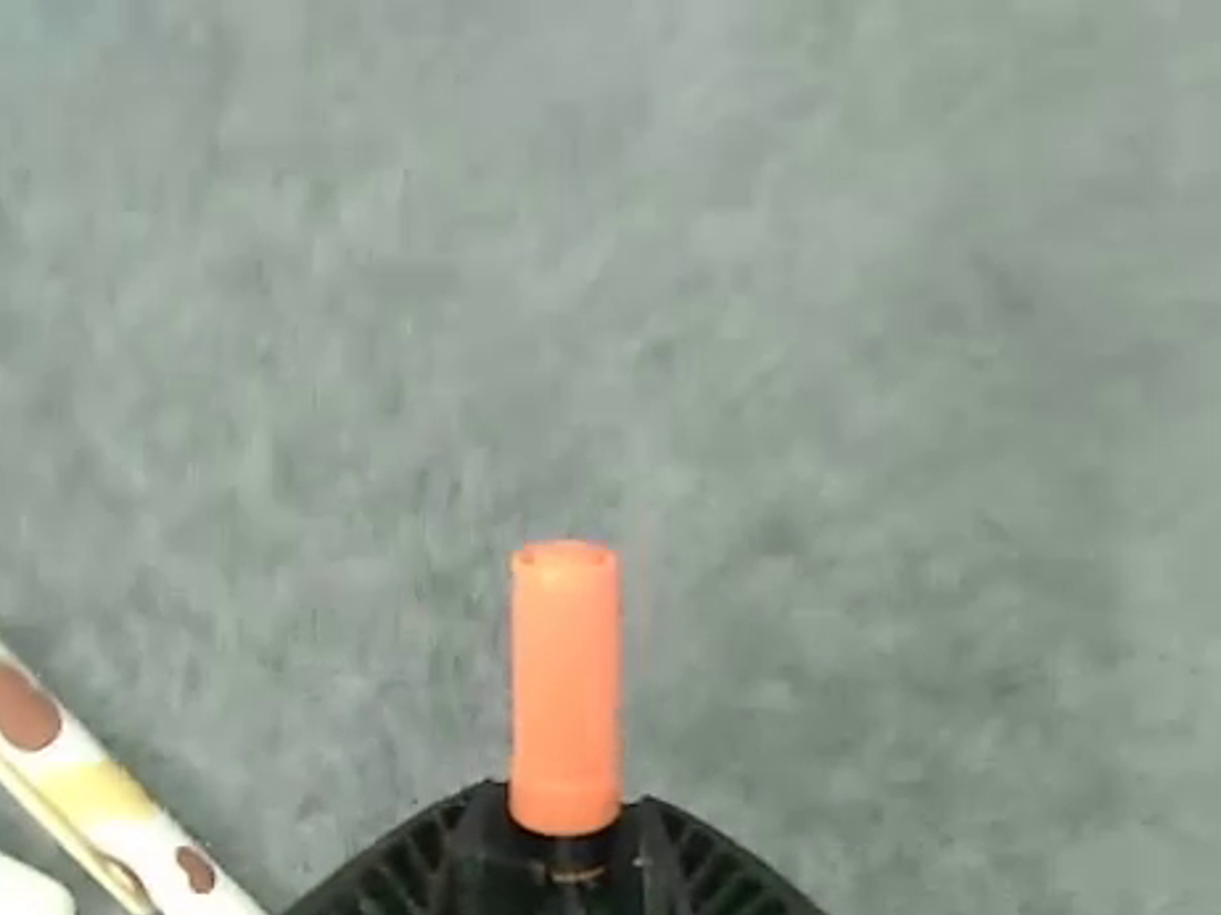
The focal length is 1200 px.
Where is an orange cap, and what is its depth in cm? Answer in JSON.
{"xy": [566, 683], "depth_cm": 12.2}
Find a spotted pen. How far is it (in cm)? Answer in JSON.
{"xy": [77, 784], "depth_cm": 19.8}
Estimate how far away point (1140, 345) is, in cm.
25.1
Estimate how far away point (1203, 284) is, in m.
0.25
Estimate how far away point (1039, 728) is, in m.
0.25
